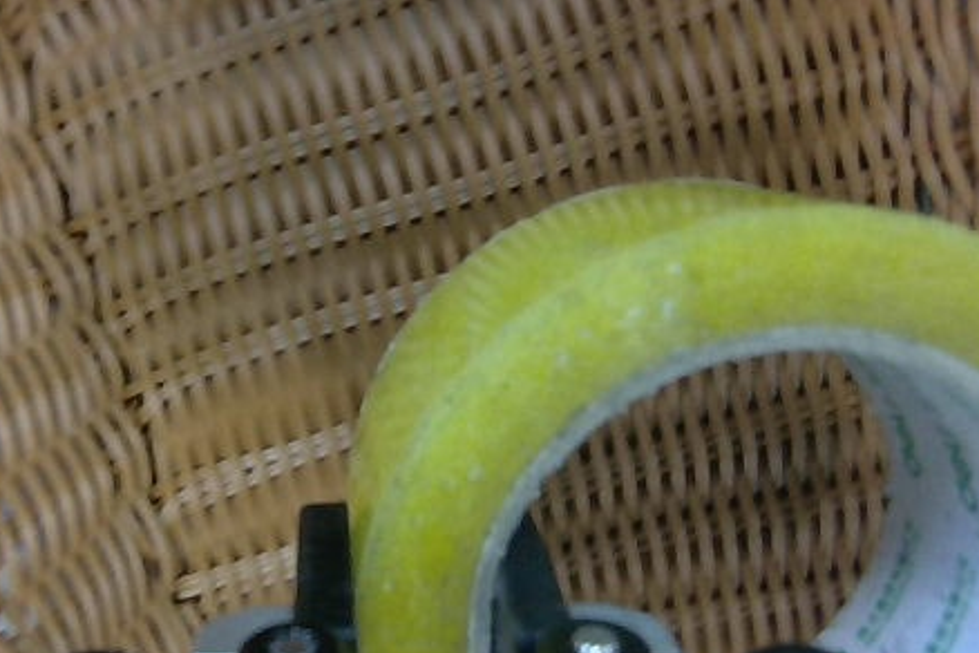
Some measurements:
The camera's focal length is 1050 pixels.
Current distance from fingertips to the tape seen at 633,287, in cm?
Something like 6.1 cm.
